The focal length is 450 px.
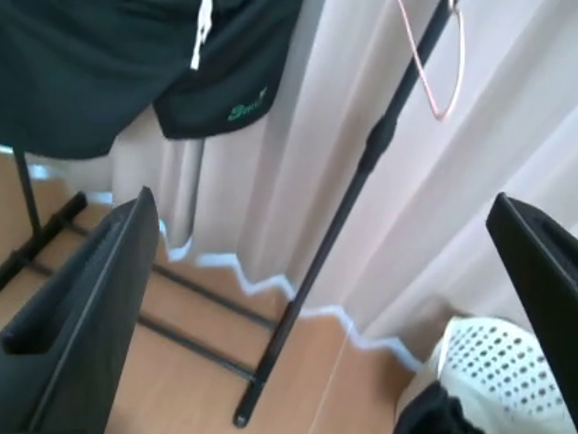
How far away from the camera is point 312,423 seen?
118.4 cm

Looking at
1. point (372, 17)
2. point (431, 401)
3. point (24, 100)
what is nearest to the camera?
point (24, 100)

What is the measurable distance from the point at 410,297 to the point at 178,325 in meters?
0.645

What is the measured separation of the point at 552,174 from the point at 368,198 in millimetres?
355

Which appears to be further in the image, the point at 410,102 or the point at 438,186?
the point at 438,186

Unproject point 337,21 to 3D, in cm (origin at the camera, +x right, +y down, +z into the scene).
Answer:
(8.4, -32.9, 77.2)

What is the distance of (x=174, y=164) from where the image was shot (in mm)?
1186

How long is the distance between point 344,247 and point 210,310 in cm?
45.8

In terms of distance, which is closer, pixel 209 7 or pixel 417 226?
pixel 209 7

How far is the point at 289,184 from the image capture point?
106.8cm

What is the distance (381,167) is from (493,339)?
61.4cm

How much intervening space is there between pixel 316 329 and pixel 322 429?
0.956 ft

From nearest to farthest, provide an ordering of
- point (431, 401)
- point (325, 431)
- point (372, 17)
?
1. point (372, 17)
2. point (431, 401)
3. point (325, 431)

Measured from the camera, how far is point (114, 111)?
72.6 cm

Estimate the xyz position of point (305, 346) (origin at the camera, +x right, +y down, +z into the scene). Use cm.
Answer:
(5.2, 38.3, 132.3)

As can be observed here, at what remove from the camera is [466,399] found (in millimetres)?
1289

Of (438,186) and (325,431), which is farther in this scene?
(325,431)

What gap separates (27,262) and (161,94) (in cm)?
80.1

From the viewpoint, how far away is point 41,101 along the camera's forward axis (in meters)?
0.658

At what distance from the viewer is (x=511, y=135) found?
0.790 meters

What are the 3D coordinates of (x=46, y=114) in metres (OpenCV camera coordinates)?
(-0.359, -0.153, 0.677)

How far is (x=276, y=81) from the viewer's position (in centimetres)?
86.1

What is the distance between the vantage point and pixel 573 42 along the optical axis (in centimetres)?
65.9
